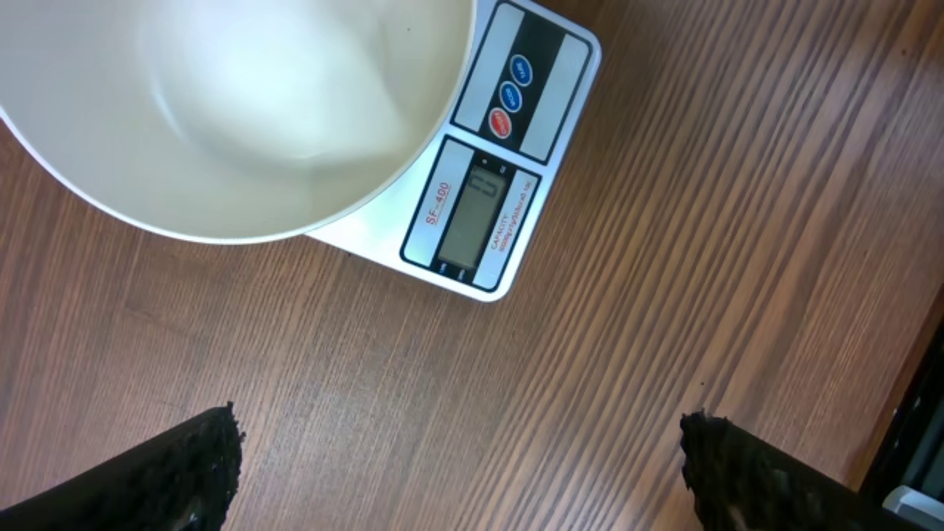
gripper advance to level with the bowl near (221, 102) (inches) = 6.7
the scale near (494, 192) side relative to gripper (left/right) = right
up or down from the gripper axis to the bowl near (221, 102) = up
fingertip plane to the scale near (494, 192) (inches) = 6.8
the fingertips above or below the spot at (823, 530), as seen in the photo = above
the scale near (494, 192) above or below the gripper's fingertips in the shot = above
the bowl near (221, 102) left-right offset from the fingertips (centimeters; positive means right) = -12.1
